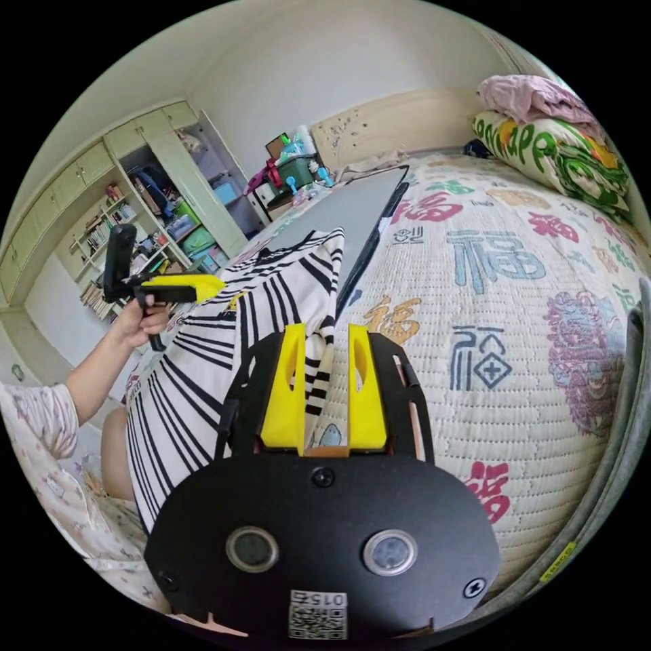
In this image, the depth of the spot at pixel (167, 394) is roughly 38.0 cm.
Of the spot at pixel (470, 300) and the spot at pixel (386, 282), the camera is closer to the spot at pixel (470, 300).
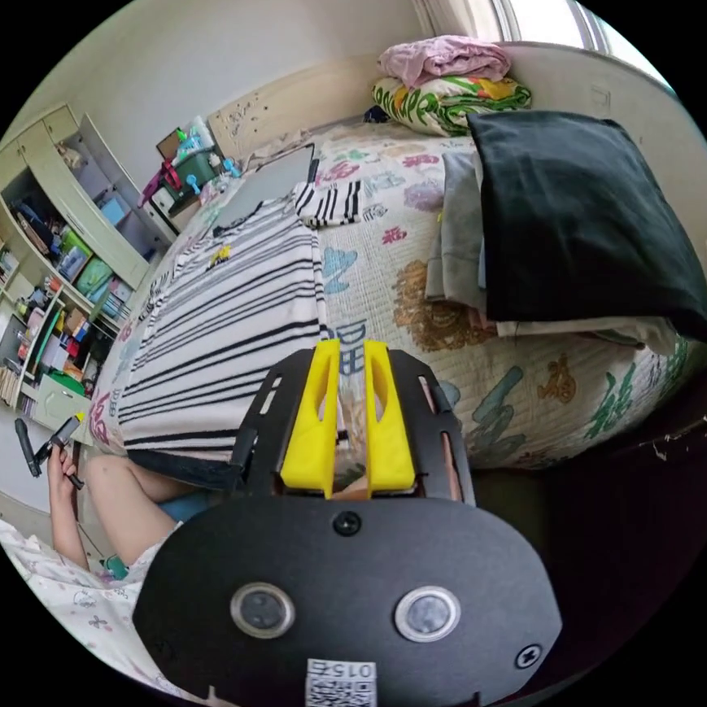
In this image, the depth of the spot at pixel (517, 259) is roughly 20.4 cm.
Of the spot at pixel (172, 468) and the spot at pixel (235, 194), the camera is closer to the spot at pixel (172, 468).
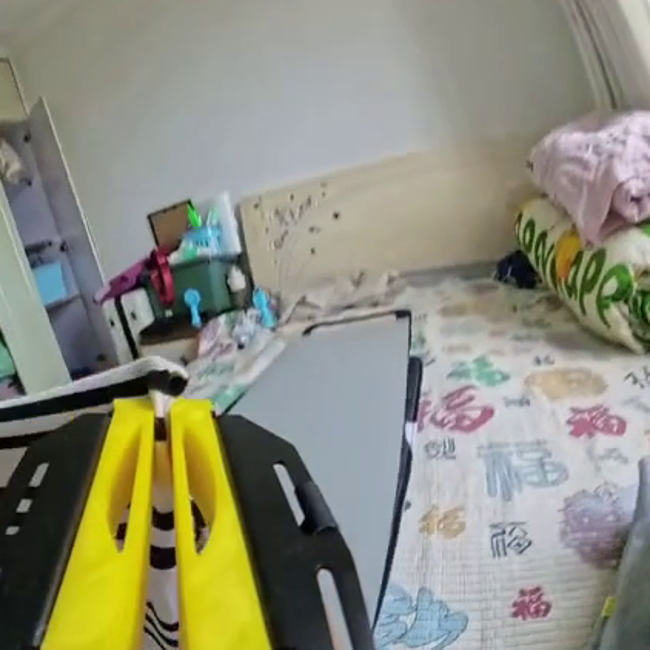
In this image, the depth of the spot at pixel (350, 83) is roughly 277.3 cm.
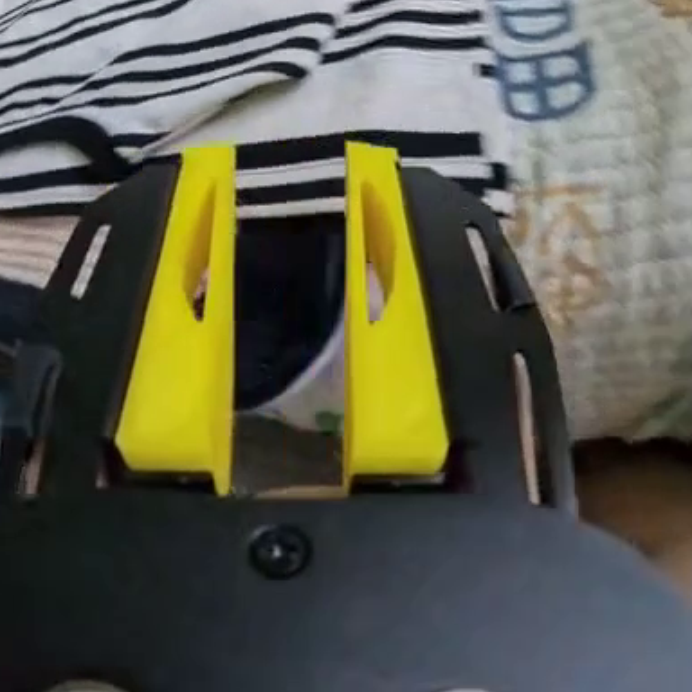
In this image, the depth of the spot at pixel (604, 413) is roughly 28.7 cm.
